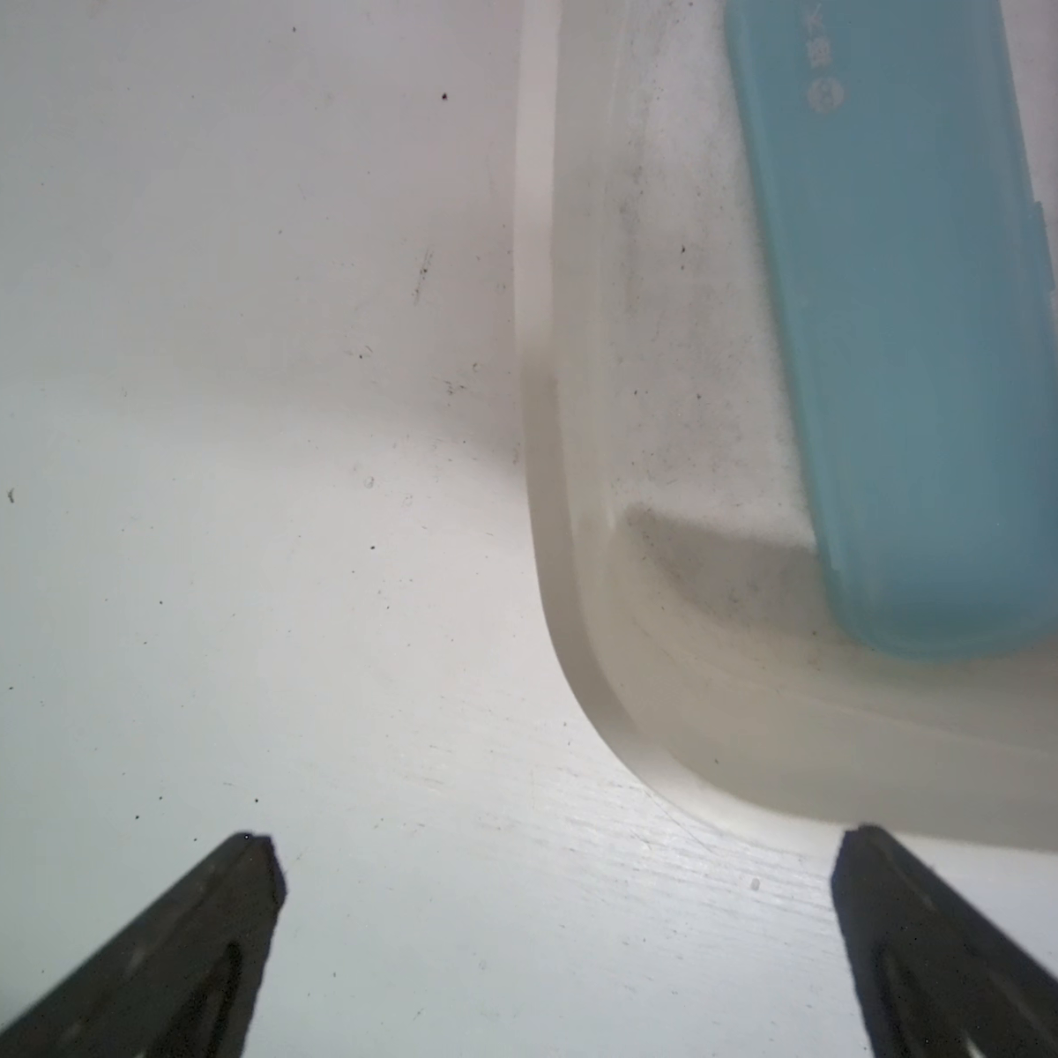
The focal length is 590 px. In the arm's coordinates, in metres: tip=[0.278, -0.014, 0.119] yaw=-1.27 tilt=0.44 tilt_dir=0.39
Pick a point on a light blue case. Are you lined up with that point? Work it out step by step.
Light blue case: pixel (877, 85)
Going straight down, the gripper lands at: (574, 668)
Offset right in the image ~ 0.092 m
Offset up in the image ~ 0.171 m
Image right, in the arm's axes = (cos(yaw), sin(yaw)) = (cos(-1.27), sin(-1.27)) = (0.296, -0.955)
Image up, in the arm's axes = (-sin(yaw), cos(yaw)) = (0.955, 0.296)
Move = offset right * image right + offset up * image up = 0.092 * (0.296, -0.955) + 0.171 * (0.955, 0.296) = (0.191, -0.037) m
Goal = tip + move = (0.278, -0.014) + (0.191, -0.037) = (0.469, -0.051) m
Distance to move = sqrt(0.191**2 + (-0.037)**2) = 0.195 m
Lined up (within 0.02 m)? 0.195 >= 0.02, so no
